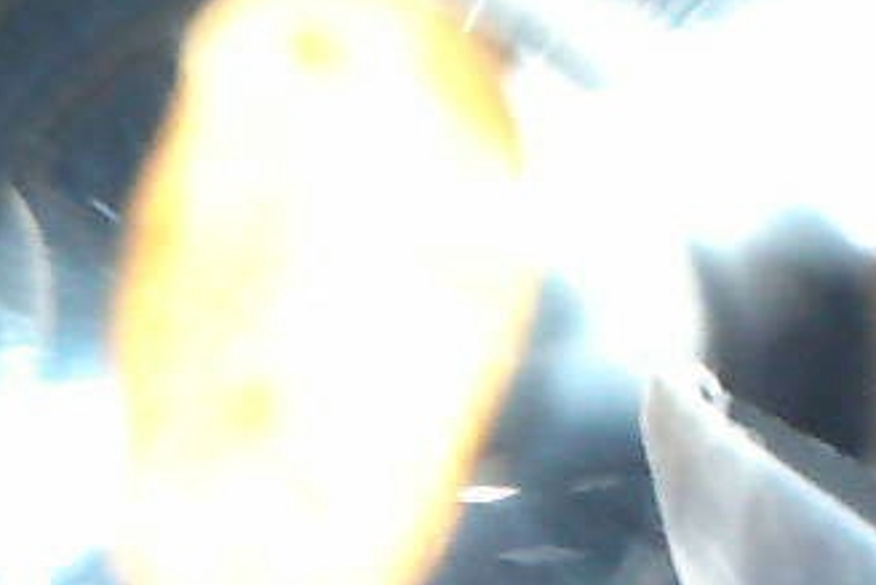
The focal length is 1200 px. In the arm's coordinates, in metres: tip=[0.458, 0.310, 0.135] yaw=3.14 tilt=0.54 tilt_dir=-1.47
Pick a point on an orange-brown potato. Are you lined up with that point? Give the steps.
Orange-brown potato: at (311, 324)
Spot straight below the gripper: (271, 384)
Gap right in the picture ≈ 0.005 m
Gap up in the picture ≈ 0.008 m
Picture right, in the arm's axes = (cos(yaw), sin(yaw)) = (cos(3.14), sin(3.14)) = (-1.000, 0.002)
Picture up, in the arm's axes = (-sin(yaw), cos(yaw)) = (-0.002, -1.000)
Move = gap right * picture right + gap up * picture up = 0.005 * (-1.000, 0.002) + 0.008 * (-0.002, -1.000) = (-0.005, -0.008) m
Target = tip + move = (0.458, 0.310) + (-0.005, -0.008) = (0.453, 0.302) m
Length of the move = sqrt((-0.005)^2 + (-0.008)^2) = 0.009 m
Lined up (within 0.02 m)? 0.009 < 0.02, so yes
